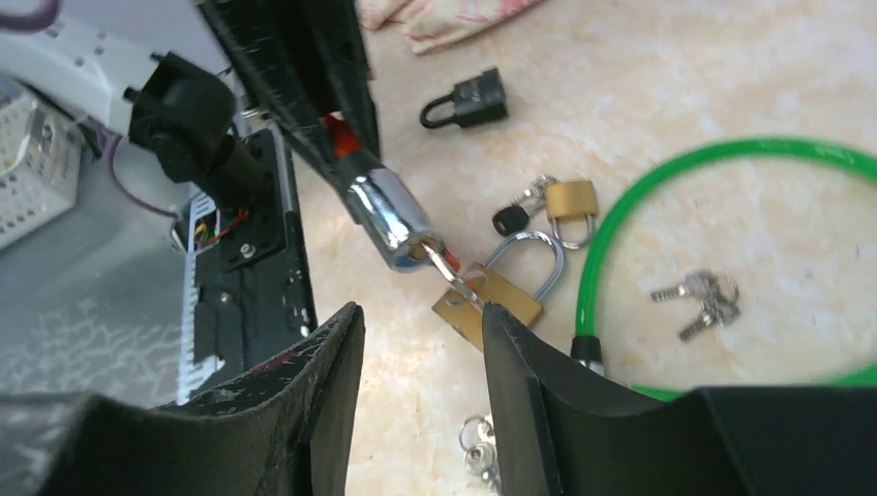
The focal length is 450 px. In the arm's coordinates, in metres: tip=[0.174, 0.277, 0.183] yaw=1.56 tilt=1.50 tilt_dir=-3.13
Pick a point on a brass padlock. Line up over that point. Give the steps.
Brass padlock: pixel (571, 196)
Where the gripper would land: (510, 434)
Offset right in the picture ≈ 0.066 m
Offset up in the picture ≈ 0.166 m
Picture right, in the arm's axes = (cos(yaw), sin(yaw)) = (cos(1.56), sin(1.56)) = (0.011, 1.000)
Picture up, in the arm's axes = (-sin(yaw), cos(yaw)) = (-1.000, 0.011)
Move = offset right × picture right + offset up × picture up = 0.066 × (0.011, 1.000) + 0.166 × (-1.000, 0.011) = (-0.165, 0.068) m
Goal = tip + move = (0.174, 0.277) + (-0.165, 0.068) = (0.009, 0.345) m
Length of the move = √((-0.165)² + 0.068²) = 0.178 m
Lined up before the move (within 0.02 m)? 0.178 ≥ 0.02, so no
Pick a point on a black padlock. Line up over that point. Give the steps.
Black padlock: pixel (476, 97)
Where the gripper would land: (510, 434)
Offset right in the picture ≈ 0.001 m
Offset up in the picture ≈ 0.297 m
Picture right, in the arm's axes = (cos(yaw), sin(yaw)) = (cos(1.56), sin(1.56)) = (0.011, 1.000)
Picture up, in the arm's axes = (-sin(yaw), cos(yaw)) = (-1.000, 0.011)
Move = offset right × picture right + offset up × picture up = 0.001 × (0.011, 1.000) + 0.297 × (-1.000, 0.011) = (-0.297, 0.004) m
Goal = tip + move = (0.174, 0.277) + (-0.297, 0.004) = (-0.123, 0.281) m
Length of the move = √((-0.297)² + 0.004²) = 0.297 m
Lined up before the move (within 0.02 m)? 0.297 ≥ 0.02, so no
